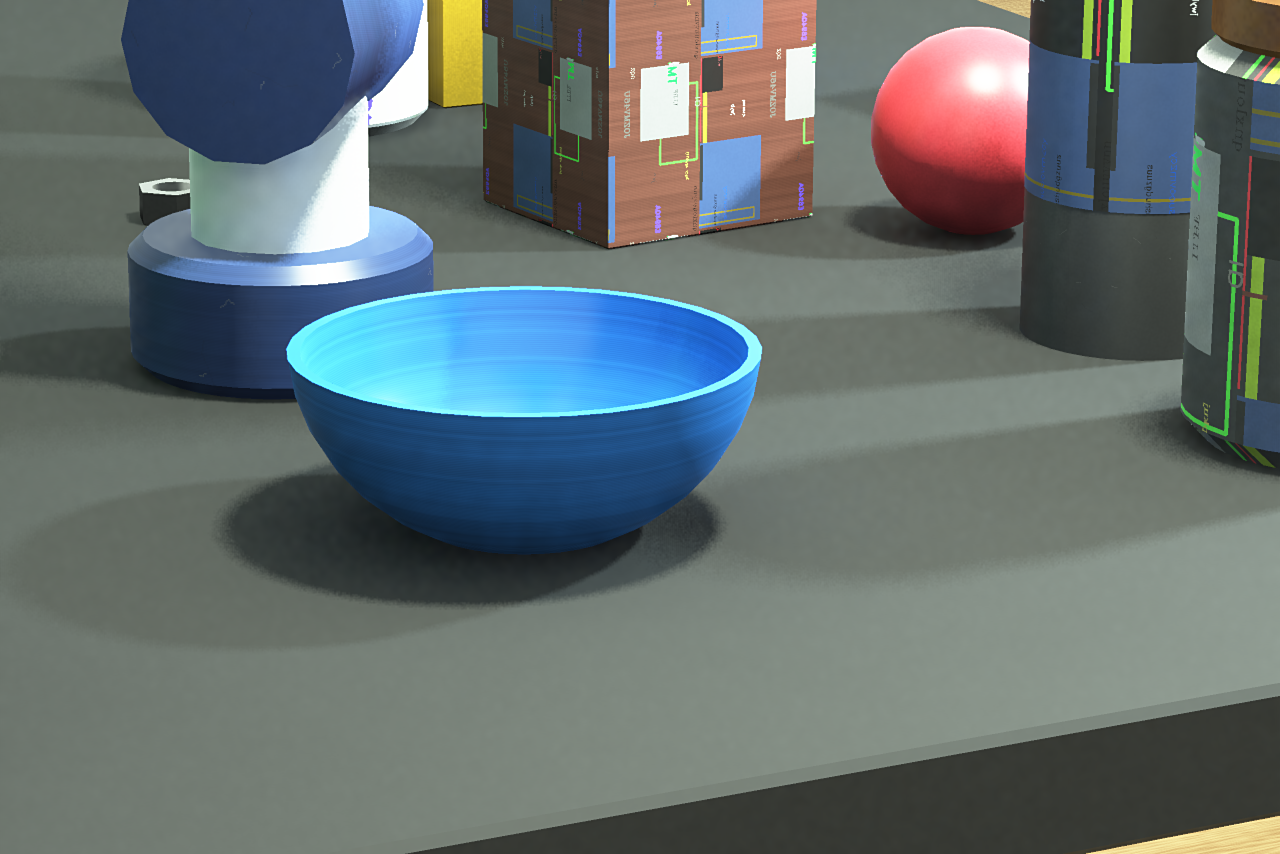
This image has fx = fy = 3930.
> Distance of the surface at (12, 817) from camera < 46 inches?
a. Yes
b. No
a. Yes
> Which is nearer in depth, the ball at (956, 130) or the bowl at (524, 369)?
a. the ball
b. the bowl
b. the bowl
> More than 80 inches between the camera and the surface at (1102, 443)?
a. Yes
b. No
b. No
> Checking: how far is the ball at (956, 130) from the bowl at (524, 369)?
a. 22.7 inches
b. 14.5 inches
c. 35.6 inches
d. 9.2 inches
d. 9.2 inches
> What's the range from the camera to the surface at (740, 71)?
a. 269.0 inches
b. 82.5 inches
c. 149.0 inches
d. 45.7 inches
d. 45.7 inches
